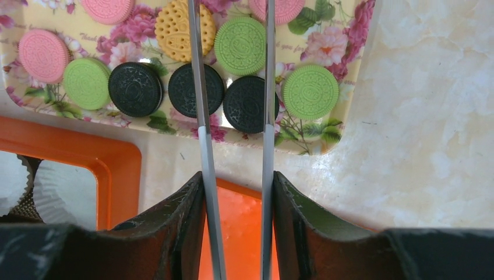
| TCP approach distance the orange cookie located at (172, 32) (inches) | 4 |
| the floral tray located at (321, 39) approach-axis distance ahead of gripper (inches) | 4 |
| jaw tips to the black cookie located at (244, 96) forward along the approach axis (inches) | 3 |
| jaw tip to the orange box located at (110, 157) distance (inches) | 5 |
